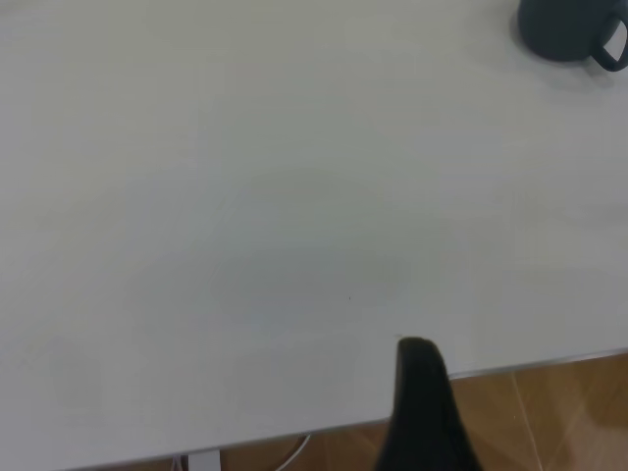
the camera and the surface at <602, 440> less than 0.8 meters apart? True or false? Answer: False
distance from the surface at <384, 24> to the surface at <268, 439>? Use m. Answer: 0.392 meters
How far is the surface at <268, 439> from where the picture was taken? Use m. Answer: 0.414 meters
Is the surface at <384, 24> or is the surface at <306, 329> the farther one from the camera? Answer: The surface at <384, 24>
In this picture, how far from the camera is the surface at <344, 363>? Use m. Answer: 0.435 meters
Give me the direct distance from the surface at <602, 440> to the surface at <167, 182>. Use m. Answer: 1.035 meters
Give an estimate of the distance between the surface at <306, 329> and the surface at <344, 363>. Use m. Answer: 0.038 meters
